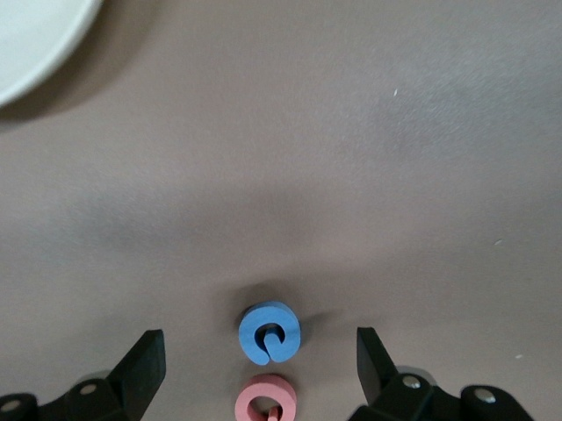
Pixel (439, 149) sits 163 millimeters from the camera.
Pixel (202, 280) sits 177 millimeters from the camera.
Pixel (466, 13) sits 155 millimeters from the camera.
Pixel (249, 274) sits 176 millimeters from the camera.
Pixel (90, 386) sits 104 millimeters from the camera.
